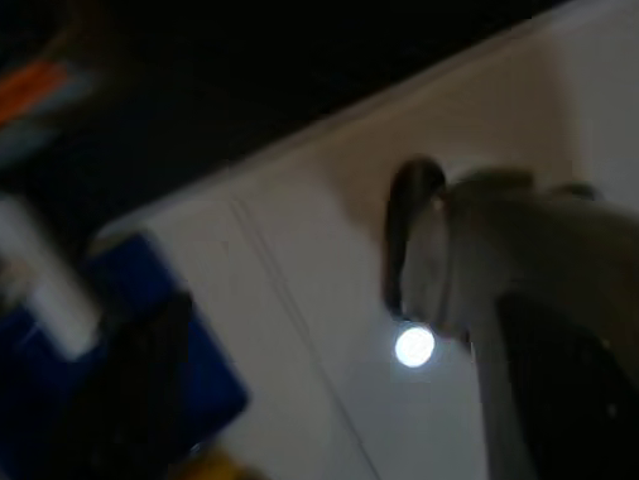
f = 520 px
### Does the surface at <412, 379> lie farther from the camera than the surface at <121, 392>? True or false?
true

### I'd like the distance from the camera to the surface at <337, 130>. [centimeters]
61.2cm

### Depth of the surface at <384, 158> from the viewer? [centimeters]
61.8cm

### Depth reading at the surface at <561, 18>? [centimeters]
59.0cm

### Next, the distance between the surface at <121, 392> and the surface at <412, 379>. [centimeters]
63.5cm

